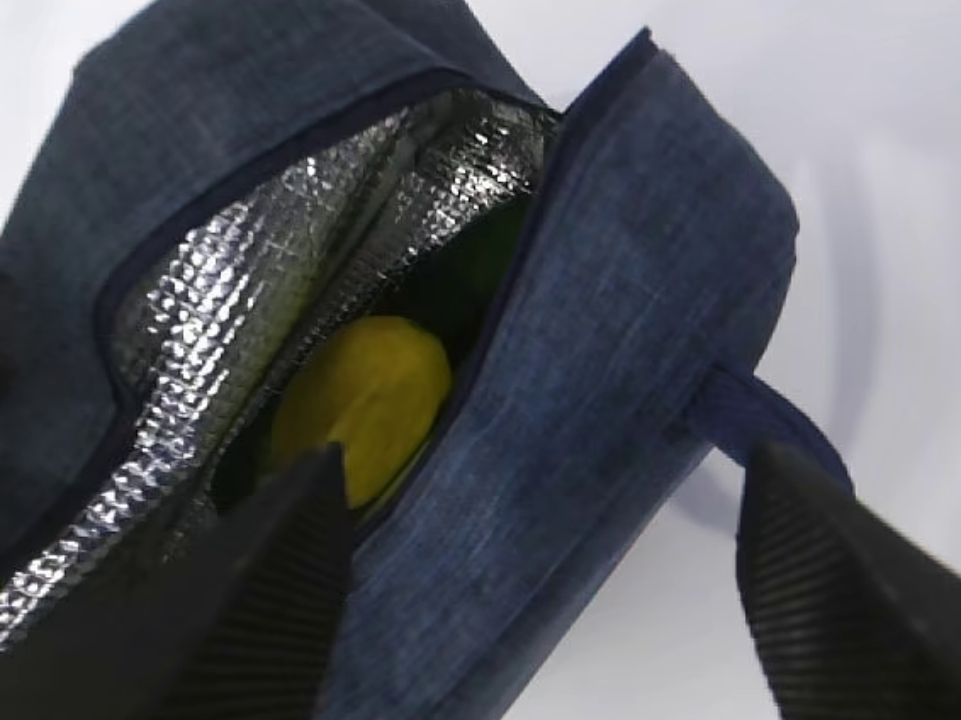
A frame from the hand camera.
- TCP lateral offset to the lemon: Left 4.4 cm
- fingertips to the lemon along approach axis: 10.2 cm
